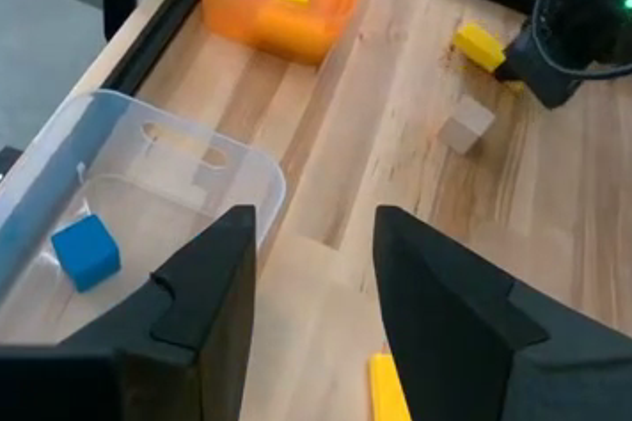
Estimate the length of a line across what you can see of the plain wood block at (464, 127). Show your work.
Real span ≈ 4.2 cm
Edges: (450, 147), (481, 103)
Apparent span = √((481 - 450)² + (147 - 103)²) = 54 px
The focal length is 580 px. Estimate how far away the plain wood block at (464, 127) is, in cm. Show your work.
Distance = focal length · real span / apparent span = 580 · 4.2 / 54 = 45.1 cm
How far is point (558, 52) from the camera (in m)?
0.421
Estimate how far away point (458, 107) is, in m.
0.456
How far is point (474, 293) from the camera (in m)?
0.071
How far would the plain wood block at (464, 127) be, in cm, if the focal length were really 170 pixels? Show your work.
Distance = focal length · real span / apparent span = 170 · 4.2 / 54 = 13.2 cm
